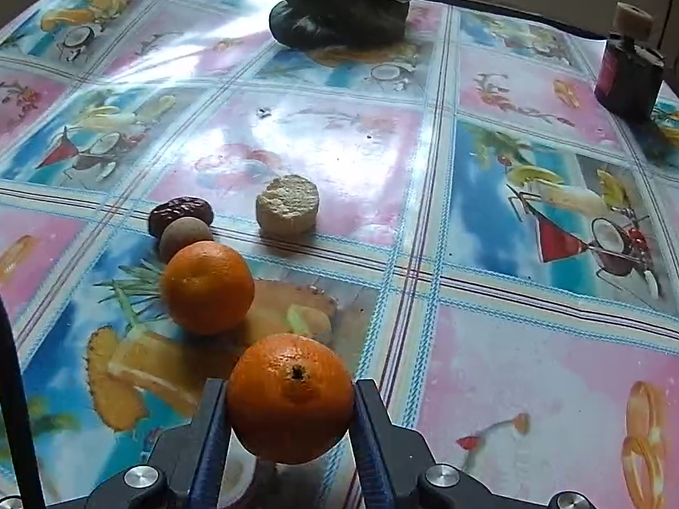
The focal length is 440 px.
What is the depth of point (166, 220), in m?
0.189
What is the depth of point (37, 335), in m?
0.171
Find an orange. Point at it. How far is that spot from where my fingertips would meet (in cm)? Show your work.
Where the fingertips would meet: at (286, 403), depth ≈ 12.9 cm
Orange: at (288, 388), depth ≈ 10.0 cm
Ahead = object depth − fingertip depth = 10.0 − 12.9 = -2.9 cm
Right of the fingertips ≈ 0.0 cm
Down from the fingertips ≈ -1.2 cm
Straight-line distance = √(ahead² + right² + down²) = √((-2.9)² + 0.0² + (-1.2)²) = 3.1 cm
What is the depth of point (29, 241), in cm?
20.9
